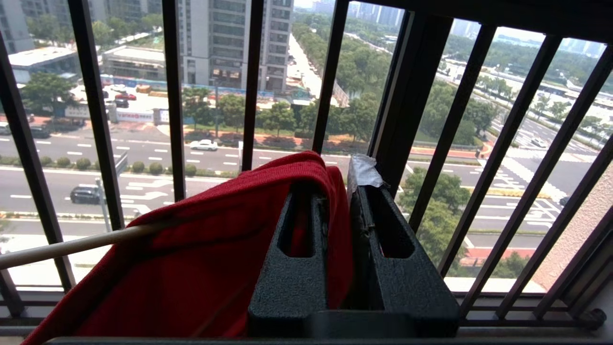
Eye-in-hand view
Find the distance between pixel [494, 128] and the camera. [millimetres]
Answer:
537 mm
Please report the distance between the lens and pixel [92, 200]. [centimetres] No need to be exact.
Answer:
55 cm
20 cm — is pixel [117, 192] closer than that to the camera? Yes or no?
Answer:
no
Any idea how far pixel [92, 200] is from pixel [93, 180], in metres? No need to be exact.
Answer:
0.04 m
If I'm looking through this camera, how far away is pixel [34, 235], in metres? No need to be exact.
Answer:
0.57 m
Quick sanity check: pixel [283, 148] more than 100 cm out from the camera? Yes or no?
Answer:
no
